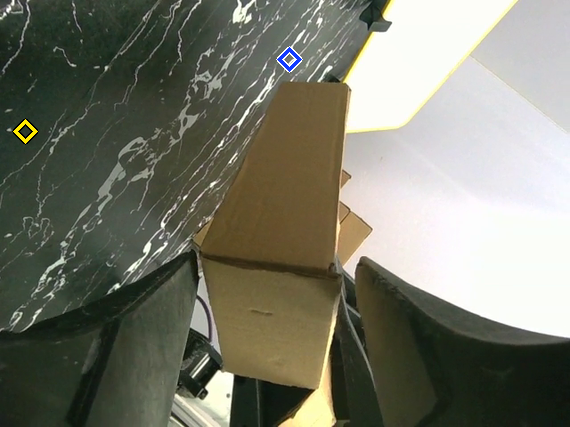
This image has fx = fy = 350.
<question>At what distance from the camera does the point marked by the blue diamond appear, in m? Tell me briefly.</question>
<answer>0.34 m, roughly.</answer>
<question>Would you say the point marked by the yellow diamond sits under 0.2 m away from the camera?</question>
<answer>Yes.</answer>
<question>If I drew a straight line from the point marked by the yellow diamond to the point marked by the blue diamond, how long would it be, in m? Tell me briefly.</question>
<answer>About 0.26 m, straight-line.</answer>
